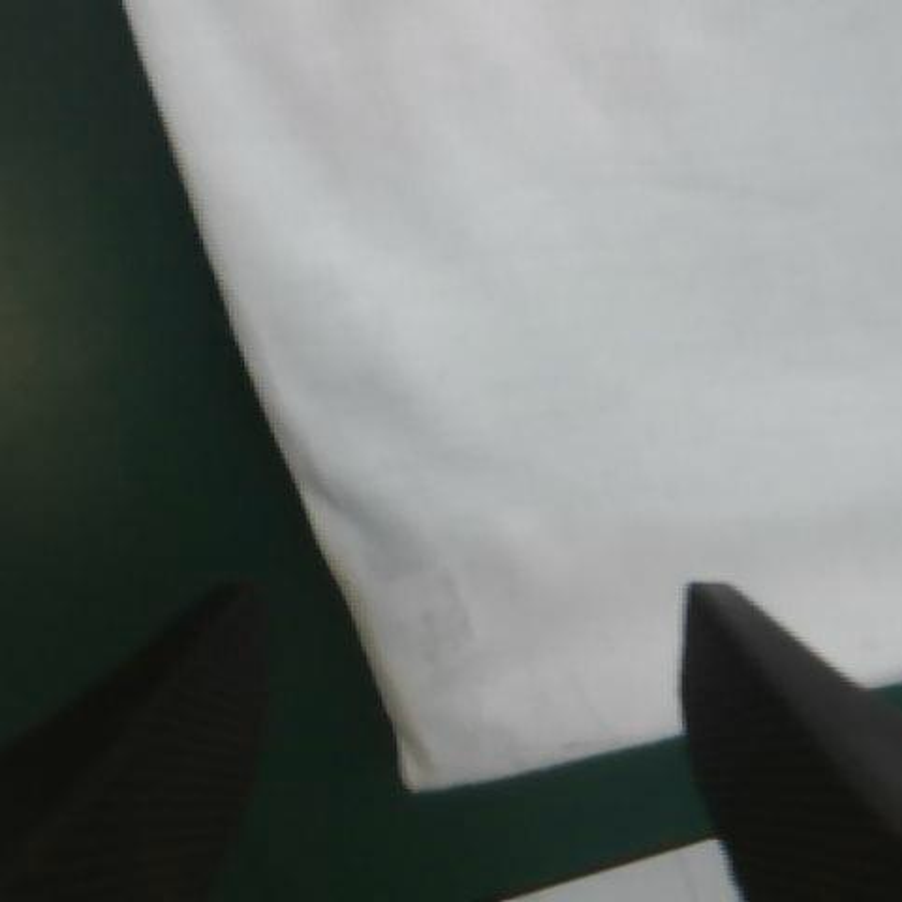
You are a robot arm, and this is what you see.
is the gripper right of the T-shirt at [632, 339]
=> Nope
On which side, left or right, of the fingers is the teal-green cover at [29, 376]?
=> Left
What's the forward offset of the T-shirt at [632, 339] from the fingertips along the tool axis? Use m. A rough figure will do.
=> Around 0.06 m
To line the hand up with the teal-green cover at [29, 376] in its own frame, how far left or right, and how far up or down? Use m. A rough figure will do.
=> Left 0.07 m; up 0.02 m
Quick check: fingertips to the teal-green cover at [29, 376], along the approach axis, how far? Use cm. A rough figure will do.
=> Around 4 cm
